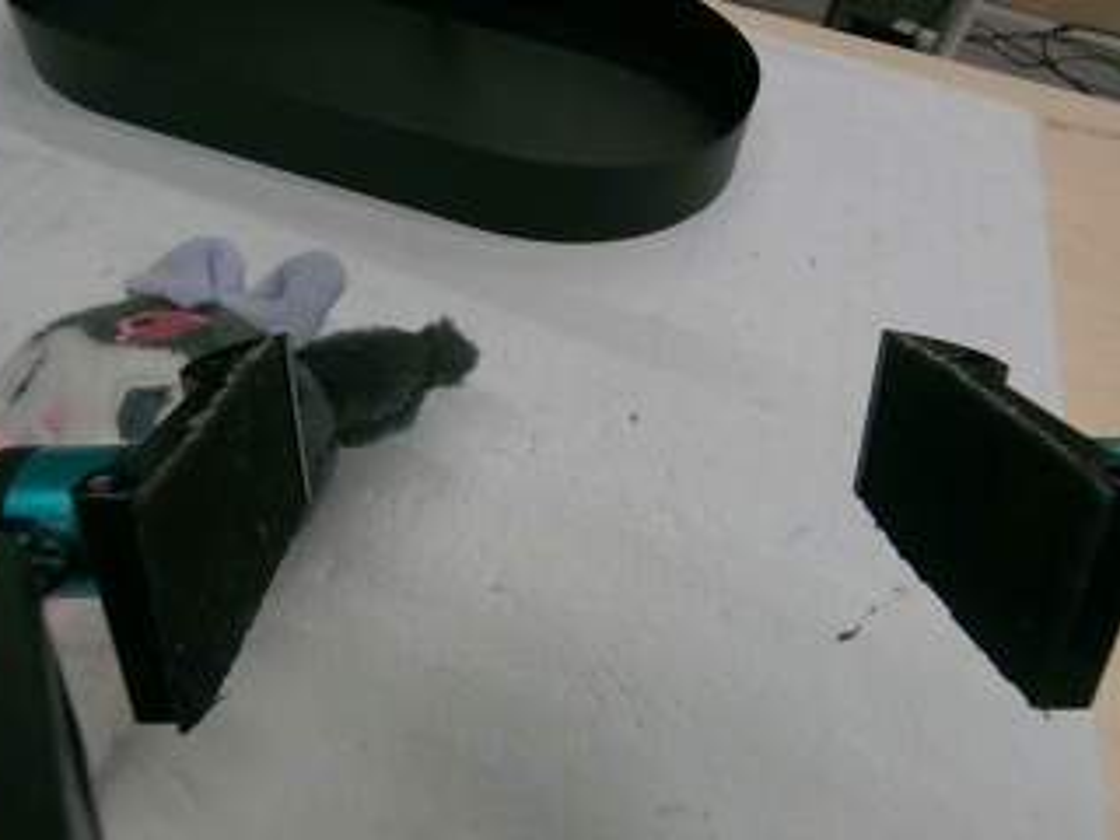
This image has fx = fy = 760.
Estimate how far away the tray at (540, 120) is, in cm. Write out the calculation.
Real size ~ 22.8 cm
Edge pixels: (127, 120), (747, 120)
Size in pixels = 747 - 127 = 620 px
Distance from the camera = focal length * real size / size in pixels = 760 * 22.8 / 620 = 27.9 cm
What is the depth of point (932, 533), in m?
0.093
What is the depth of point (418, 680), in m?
0.161
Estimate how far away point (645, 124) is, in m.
0.305
